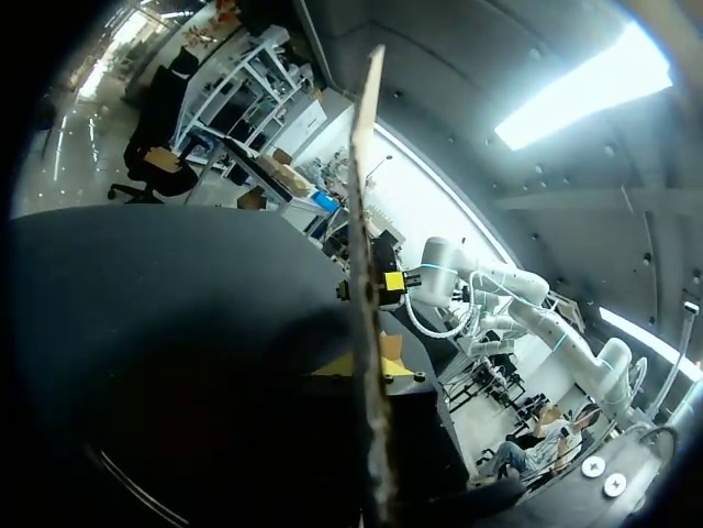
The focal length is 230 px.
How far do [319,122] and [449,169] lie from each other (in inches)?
105.62

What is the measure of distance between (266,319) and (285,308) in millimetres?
57

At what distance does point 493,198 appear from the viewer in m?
3.942

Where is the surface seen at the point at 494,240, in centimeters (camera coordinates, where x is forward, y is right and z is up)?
(429.2, 281.5, 66.4)

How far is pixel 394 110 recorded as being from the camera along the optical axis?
3.835 meters

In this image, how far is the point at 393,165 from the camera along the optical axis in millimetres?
4492

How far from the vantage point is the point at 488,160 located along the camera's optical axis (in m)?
3.339

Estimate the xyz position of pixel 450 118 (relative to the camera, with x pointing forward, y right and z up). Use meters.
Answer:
(3.138, 1.539, 2.651)

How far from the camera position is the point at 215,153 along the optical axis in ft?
3.964

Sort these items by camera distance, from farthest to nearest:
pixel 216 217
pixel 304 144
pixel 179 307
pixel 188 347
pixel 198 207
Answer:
pixel 304 144
pixel 216 217
pixel 198 207
pixel 179 307
pixel 188 347

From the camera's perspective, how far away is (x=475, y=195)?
4.105m

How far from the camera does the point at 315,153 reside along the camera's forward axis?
428.2 cm

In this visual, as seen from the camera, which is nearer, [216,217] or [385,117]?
[216,217]

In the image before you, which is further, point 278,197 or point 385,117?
point 385,117

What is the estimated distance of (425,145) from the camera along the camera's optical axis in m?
3.977

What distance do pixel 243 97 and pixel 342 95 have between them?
2526mm

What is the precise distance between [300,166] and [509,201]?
4.028 m

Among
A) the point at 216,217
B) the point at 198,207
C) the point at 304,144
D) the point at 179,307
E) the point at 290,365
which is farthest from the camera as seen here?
the point at 304,144

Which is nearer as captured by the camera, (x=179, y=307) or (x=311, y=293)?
(x=179, y=307)

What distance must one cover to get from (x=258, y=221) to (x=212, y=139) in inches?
103.36

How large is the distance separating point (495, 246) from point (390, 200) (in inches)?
99.21

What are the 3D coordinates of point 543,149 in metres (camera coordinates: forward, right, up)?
(2.000, 2.375, 1.607)

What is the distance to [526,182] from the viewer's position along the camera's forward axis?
2875mm
